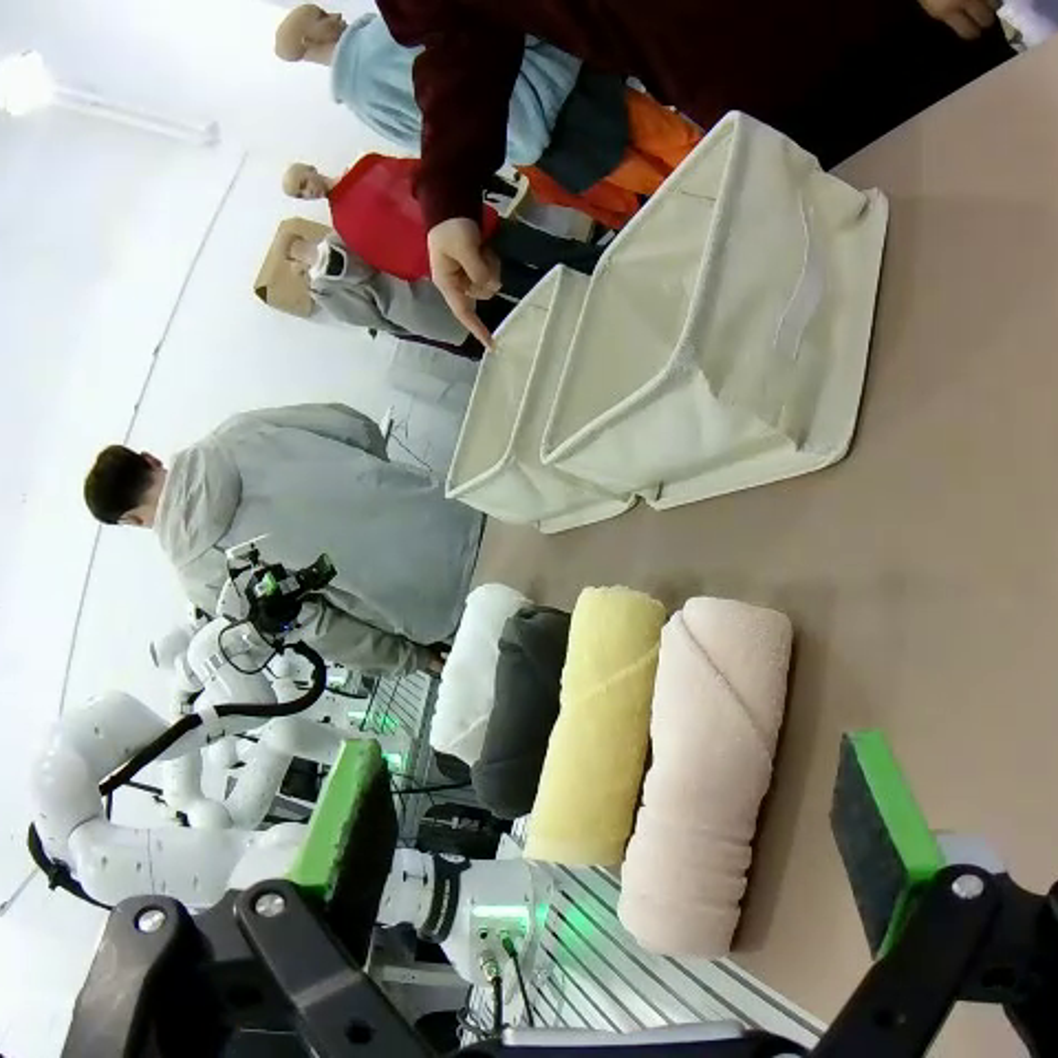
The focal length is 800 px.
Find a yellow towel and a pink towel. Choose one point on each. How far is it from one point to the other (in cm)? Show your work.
Yellow towel: at (587, 799), depth ≈ 57.8 cm
Pink towel: at (724, 662), depth ≈ 45.8 cm
Gap in the image plane ≈ 14.9 cm
Depth gap = 57.8 − 45.8 = 12.0 cm
Distance = √(gap in the image plane² + depth gap²) = √(14.9² + 12.0²) = 19.1 cm
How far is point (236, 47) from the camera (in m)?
3.46
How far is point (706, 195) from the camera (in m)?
0.60
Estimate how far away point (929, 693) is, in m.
0.38
